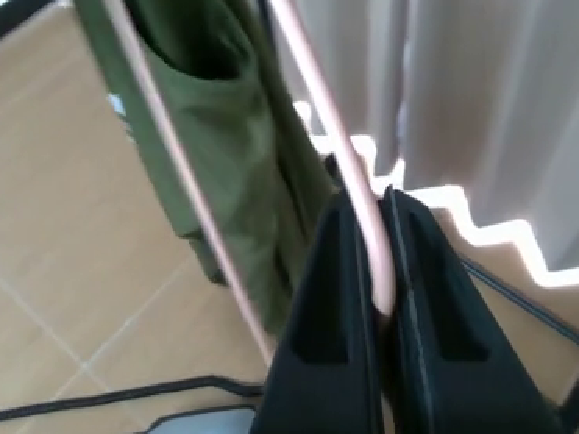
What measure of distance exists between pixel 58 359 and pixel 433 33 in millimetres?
1032

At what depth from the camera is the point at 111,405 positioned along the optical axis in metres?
1.10

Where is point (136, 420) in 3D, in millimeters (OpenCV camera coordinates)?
(-312, 420, 1070)

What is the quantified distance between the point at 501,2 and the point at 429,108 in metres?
0.24

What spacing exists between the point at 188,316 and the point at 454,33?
79.0 cm

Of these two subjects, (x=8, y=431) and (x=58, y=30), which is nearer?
(x=8, y=431)

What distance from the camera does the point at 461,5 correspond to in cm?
68.7

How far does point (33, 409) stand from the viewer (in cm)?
112.2

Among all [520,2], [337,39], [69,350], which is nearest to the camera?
[520,2]

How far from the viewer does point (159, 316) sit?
1167 mm

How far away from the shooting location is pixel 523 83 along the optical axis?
0.75 m

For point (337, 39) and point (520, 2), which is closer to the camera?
point (520, 2)

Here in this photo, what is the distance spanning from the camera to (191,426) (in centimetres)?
79.7

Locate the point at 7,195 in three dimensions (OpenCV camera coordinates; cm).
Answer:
(-74.0, -5.4, 141.1)

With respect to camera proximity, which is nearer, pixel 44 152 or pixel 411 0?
pixel 411 0

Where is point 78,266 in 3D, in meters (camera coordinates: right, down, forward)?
(-0.502, 0.119, 1.269)

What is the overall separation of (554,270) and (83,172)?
3.817ft

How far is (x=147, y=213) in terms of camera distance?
4.180 feet

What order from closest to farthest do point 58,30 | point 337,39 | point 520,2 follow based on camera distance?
1. point 520,2
2. point 337,39
3. point 58,30

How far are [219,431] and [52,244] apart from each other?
76.0 centimetres

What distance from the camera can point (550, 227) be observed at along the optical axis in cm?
100.7

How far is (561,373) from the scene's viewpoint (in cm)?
90.7

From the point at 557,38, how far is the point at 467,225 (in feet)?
1.69
